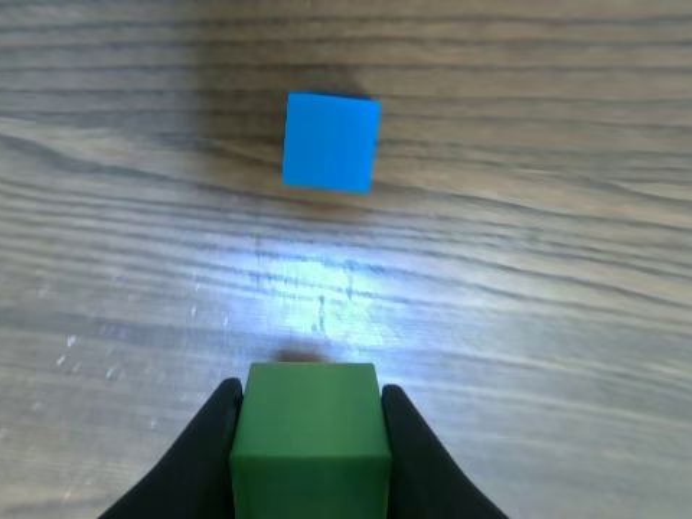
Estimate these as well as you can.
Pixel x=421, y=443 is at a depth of 7.1 centimeters.
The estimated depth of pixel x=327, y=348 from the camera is 18.6 centimeters.
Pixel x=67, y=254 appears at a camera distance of 17.0 centimeters.
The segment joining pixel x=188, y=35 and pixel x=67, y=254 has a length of 9.1 centimeters.
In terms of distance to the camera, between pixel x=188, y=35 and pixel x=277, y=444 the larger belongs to pixel x=188, y=35.
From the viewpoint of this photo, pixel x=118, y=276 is 17.3 centimeters away.
